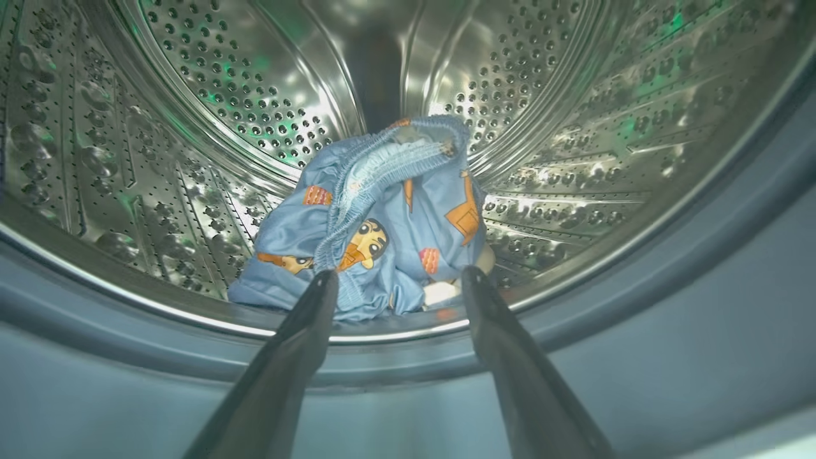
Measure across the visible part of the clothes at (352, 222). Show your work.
True size ≈ 11.3 cm
Endpoints: (339, 140), (368, 319)
Size in pixels = √((368 − 339)² + (319 − 140)²) = 181 px
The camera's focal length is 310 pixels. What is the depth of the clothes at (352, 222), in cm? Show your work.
Distance = focal length × true size ÷ size in pixels = 310 × 11.3 ÷ 181 = 19.4 cm
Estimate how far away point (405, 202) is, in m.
0.20
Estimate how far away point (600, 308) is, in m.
0.13
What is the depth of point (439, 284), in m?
0.21
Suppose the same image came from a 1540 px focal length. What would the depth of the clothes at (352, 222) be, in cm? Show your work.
Distance = focal length × true size ÷ size in pixels = 1540 × 11.3 ÷ 181 = 96.1 cm
